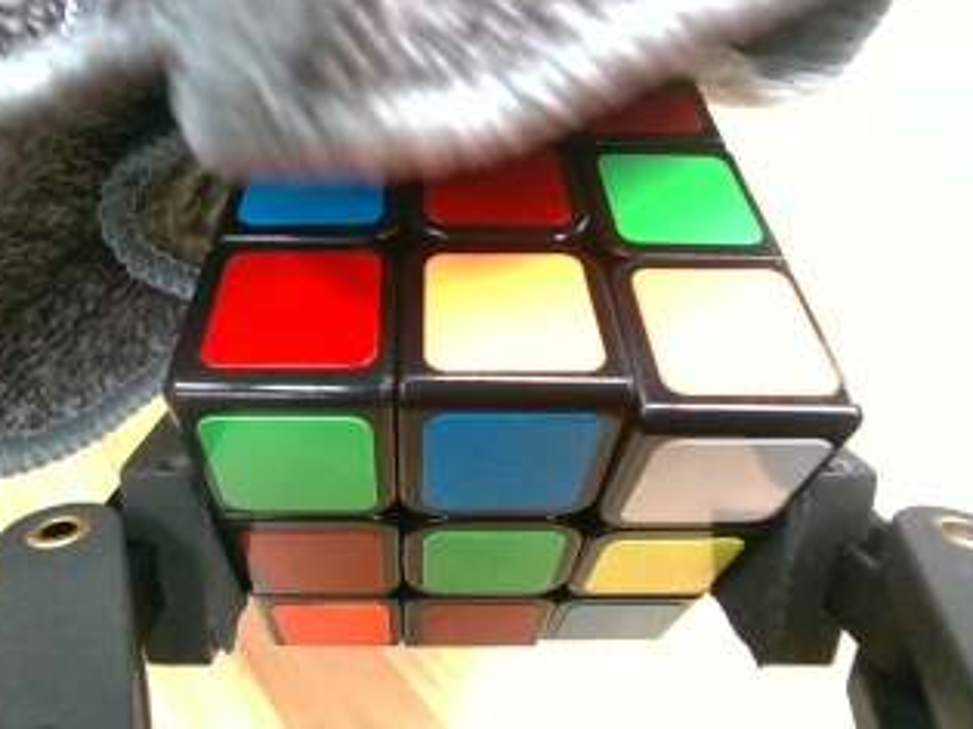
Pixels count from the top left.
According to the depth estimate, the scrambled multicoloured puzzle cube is fifty-seven millimetres from the camera.
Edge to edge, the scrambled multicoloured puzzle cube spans fifty-eight millimetres.
